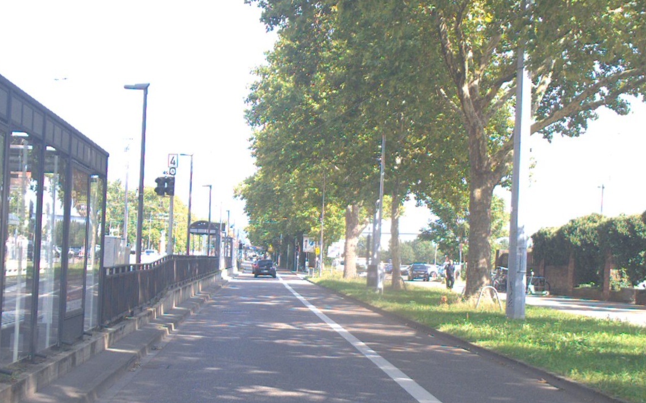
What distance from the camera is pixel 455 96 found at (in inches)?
1312

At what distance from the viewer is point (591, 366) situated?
11.3 metres

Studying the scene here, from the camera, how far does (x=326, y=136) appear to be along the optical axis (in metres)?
45.6

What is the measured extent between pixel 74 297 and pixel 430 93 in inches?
860

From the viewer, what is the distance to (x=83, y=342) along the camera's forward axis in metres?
11.2

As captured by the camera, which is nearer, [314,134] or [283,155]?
[283,155]

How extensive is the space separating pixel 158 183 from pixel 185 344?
13.0 metres

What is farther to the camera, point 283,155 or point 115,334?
point 283,155

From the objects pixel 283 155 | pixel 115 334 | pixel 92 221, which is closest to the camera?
pixel 92 221

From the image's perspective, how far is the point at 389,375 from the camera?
1154 centimetres

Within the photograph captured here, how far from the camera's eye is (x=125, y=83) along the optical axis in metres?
19.5

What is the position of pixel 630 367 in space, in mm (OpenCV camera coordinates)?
(3831, 1984, 11446)

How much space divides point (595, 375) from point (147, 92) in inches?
469

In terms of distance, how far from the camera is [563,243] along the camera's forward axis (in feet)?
153

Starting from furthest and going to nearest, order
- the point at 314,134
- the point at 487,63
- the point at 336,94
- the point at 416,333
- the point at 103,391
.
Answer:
the point at 314,134, the point at 487,63, the point at 336,94, the point at 416,333, the point at 103,391

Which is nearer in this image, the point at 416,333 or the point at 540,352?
the point at 540,352

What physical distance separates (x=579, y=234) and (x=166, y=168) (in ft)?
80.5

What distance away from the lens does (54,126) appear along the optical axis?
9938mm

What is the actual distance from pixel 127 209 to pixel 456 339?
6517 millimetres

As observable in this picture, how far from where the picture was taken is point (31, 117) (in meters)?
8.86

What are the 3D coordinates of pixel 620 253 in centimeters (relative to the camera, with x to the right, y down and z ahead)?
(1320, 220, 4100)

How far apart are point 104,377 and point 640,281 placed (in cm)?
3535

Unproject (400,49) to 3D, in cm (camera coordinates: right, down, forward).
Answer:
(213, -399, 2550)
